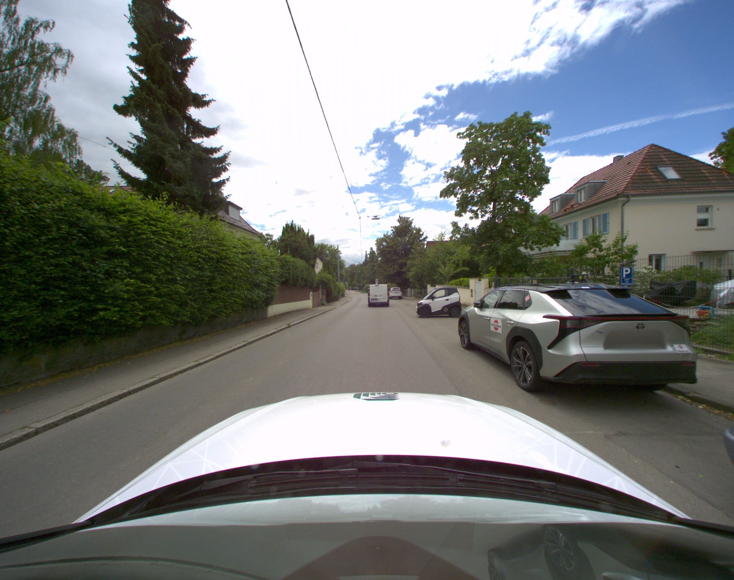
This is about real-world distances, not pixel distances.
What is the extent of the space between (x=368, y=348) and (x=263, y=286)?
7743mm

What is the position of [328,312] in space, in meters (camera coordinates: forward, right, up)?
(20.49, -3.24, -1.75)

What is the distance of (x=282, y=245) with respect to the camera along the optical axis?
20.2 m

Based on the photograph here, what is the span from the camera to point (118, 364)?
5777 mm

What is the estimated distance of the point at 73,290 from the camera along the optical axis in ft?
15.8

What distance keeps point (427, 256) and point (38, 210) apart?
34.9 m

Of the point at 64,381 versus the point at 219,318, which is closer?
the point at 64,381

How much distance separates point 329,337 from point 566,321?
6.93 metres

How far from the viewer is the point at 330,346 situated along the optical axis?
7.51m

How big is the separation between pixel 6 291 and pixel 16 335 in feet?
2.27

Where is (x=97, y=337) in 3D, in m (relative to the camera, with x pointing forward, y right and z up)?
(5.48, -5.47, -0.96)

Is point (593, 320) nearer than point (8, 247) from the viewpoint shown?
Yes

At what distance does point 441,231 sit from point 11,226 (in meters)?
33.5

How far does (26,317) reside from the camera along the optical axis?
13.6 feet

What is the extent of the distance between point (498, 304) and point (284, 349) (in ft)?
18.1

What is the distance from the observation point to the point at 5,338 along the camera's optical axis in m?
3.99

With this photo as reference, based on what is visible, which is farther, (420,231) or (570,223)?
(420,231)

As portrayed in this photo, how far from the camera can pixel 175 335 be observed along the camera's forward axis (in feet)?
25.6

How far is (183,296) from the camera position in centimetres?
726

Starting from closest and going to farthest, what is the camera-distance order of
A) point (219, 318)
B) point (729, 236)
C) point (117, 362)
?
point (117, 362) < point (219, 318) < point (729, 236)

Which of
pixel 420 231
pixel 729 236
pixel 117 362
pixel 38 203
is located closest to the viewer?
pixel 38 203

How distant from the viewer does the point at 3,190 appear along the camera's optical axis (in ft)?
12.9

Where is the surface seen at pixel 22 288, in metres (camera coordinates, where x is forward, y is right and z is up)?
(4.14, -5.26, -0.01)
